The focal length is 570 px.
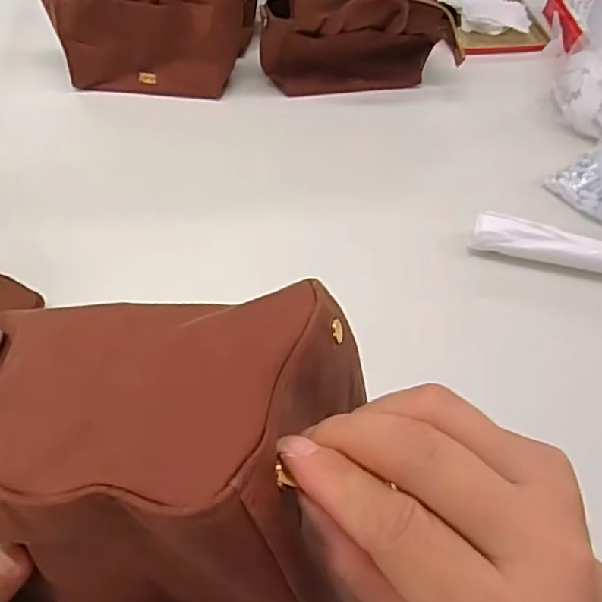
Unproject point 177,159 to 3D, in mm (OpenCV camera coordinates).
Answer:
(-191, -221, 885)

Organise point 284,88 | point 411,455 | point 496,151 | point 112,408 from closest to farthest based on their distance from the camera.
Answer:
1. point 411,455
2. point 112,408
3. point 496,151
4. point 284,88

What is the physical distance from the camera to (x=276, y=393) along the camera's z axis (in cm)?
18.6

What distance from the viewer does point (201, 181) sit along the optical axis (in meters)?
0.868

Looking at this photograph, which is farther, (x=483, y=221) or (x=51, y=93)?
(x=51, y=93)

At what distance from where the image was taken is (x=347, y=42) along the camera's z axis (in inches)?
35.57

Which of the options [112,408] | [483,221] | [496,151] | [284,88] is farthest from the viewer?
[284,88]

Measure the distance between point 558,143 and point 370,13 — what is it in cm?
35.5

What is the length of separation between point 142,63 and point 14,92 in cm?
20.2

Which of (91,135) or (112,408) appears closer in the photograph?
(112,408)

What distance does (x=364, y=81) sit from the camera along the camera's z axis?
952 millimetres

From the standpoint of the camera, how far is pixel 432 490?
15.7cm

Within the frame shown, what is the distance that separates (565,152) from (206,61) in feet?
1.909

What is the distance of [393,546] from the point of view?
0.504ft

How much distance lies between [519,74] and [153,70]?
60.3 cm

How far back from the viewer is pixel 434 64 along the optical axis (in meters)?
0.960

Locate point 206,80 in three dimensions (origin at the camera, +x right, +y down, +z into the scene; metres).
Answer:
(-0.152, -0.356, 0.910)

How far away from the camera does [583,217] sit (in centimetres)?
80.8

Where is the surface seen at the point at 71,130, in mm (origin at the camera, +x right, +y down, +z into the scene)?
(-352, -262, 882)

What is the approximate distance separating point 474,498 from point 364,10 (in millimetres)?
806

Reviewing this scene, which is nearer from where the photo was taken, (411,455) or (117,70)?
(411,455)

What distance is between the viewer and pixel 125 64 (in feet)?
2.933

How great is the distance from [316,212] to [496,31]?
1.866 feet
